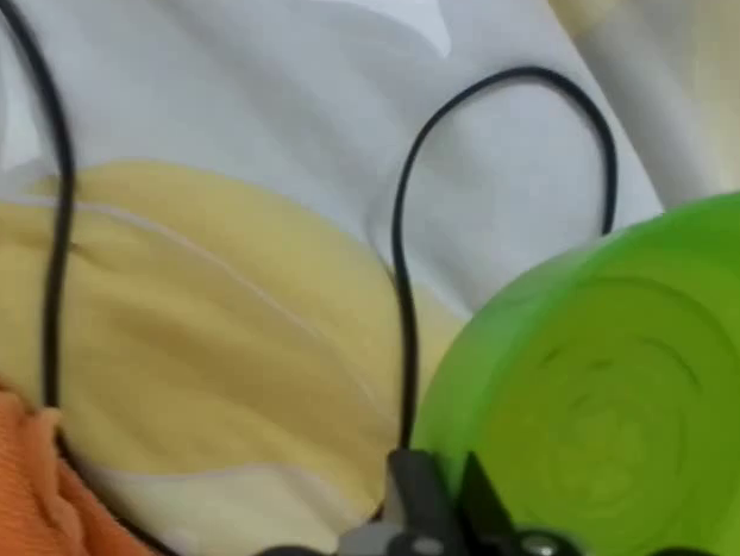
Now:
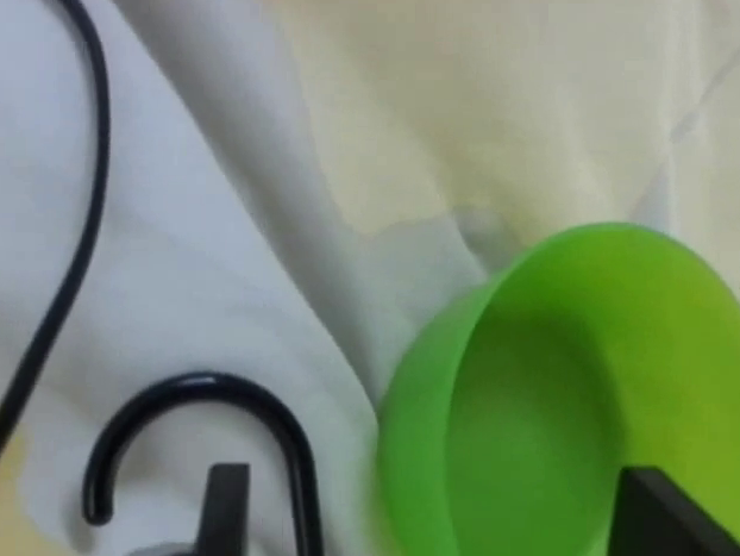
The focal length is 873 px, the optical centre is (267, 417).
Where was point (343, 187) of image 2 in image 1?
hidden
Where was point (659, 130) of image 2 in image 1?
out of view
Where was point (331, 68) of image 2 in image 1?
[732, 135]
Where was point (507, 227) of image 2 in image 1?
out of view
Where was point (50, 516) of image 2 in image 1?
hidden
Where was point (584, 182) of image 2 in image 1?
out of view
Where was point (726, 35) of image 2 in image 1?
out of view
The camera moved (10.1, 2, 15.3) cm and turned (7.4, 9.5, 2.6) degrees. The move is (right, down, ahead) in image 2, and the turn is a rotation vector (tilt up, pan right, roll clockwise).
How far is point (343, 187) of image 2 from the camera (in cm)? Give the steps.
Match in image 1: hidden, so can't triangulate
Depth ≈ 23.0 cm
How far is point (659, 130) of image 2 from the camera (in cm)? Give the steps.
Match in image 1: out of view, so can't triangulate
Depth ≈ 27.7 cm
